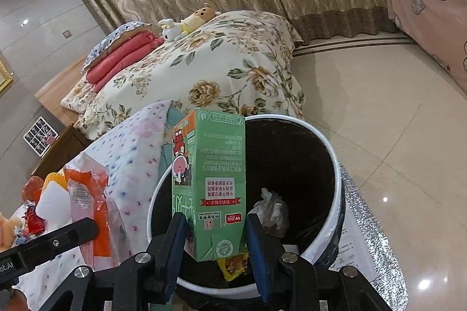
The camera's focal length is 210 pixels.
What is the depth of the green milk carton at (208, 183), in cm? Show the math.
Physical span ≈ 8.2 cm
Edges: (208, 111), (208, 260)
Apparent span = 260 - 111 = 149 px
Depth = focal length * physical span / apparent span = 210 * 8.2 / 149 = 11.6 cm
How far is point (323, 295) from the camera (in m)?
0.062
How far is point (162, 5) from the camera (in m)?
1.559
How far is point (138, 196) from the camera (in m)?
0.255
